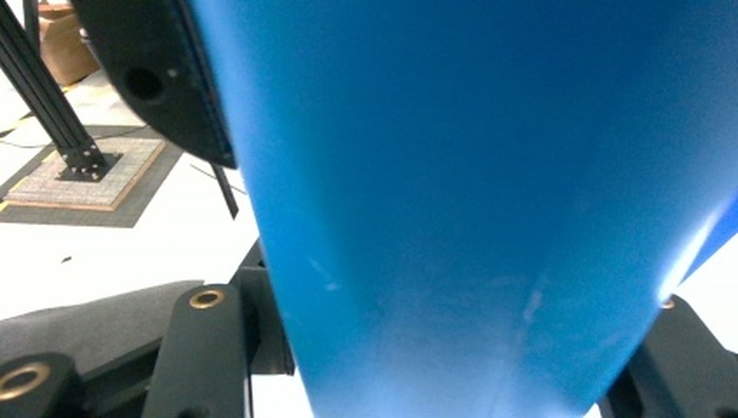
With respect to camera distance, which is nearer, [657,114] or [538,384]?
[657,114]

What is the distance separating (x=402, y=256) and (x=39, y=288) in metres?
1.486

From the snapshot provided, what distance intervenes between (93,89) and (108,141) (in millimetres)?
619

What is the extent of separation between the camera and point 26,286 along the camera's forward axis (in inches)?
44.59

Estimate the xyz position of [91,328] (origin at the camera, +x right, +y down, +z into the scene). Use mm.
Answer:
(-269, 116, 364)

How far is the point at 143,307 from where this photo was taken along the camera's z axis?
384 mm

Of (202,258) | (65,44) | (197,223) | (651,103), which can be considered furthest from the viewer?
(65,44)

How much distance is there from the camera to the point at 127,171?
1486 millimetres

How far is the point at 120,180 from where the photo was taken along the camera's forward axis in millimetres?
1451

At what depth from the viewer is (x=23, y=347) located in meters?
0.349

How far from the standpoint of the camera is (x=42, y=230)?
1.289m

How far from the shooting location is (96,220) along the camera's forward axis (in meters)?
1.318

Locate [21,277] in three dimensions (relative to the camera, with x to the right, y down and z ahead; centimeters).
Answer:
(-106.7, 21.4, 115.7)

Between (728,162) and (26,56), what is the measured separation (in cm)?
175.9

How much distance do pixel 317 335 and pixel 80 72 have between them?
273.3 centimetres

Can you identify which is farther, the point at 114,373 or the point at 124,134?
the point at 124,134

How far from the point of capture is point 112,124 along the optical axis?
1748 millimetres
